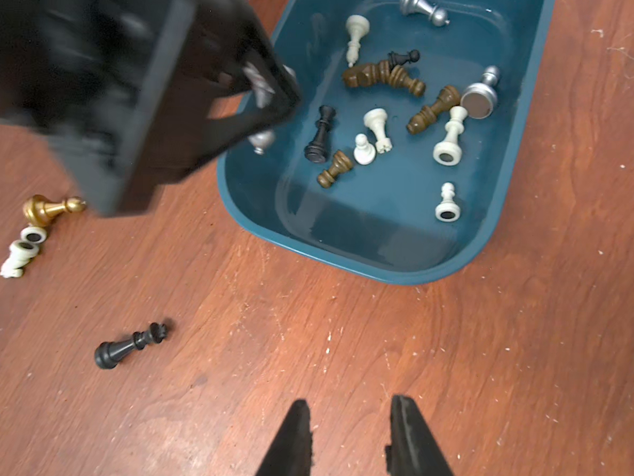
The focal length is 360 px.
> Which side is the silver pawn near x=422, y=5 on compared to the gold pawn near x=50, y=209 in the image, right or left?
right
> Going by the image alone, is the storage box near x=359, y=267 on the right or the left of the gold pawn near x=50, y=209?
right
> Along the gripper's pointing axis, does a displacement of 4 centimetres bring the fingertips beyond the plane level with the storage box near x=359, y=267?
No.
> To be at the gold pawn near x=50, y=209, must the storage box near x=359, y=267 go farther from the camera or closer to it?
farther
